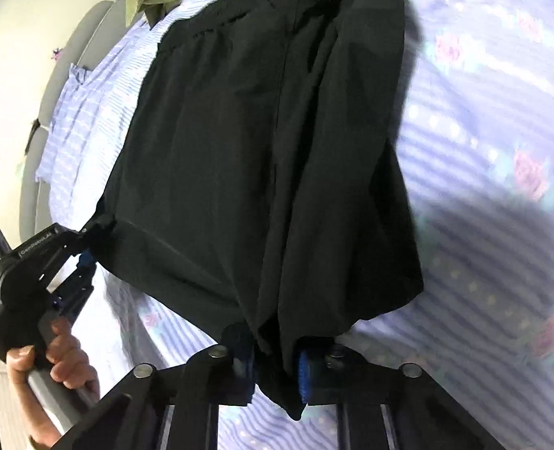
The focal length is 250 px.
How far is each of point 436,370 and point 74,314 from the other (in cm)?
30.4

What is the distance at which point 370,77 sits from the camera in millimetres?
81

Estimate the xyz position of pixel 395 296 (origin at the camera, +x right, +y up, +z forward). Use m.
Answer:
(0.042, -0.025, 0.080)

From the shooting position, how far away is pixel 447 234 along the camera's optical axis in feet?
0.21

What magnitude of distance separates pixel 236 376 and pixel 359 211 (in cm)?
6.8

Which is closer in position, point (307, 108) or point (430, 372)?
point (430, 372)

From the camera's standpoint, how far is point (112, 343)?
21.2 centimetres

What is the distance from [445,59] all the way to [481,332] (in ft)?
0.32

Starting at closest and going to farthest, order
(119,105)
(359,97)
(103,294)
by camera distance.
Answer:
(359,97)
(103,294)
(119,105)

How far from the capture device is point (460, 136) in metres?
0.06

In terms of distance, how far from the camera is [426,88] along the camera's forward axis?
6.9 cm

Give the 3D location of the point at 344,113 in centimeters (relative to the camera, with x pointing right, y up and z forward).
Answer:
(2.5, 4.1, 8.4)

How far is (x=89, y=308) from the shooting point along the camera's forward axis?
0.29m

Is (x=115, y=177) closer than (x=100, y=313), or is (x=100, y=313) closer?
(x=115, y=177)

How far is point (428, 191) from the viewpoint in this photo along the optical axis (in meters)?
0.07

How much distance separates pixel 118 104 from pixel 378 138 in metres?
0.44

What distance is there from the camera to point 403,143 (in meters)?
0.07

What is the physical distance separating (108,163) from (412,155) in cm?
36.0

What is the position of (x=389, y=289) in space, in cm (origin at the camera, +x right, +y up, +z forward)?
(4.0, -2.3, 8.0)

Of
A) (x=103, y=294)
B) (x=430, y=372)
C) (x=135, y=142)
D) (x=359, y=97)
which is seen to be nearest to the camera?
(x=430, y=372)

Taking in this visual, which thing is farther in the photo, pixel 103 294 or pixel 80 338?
pixel 80 338

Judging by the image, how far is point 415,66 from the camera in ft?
0.23

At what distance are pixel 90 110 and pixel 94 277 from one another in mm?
912
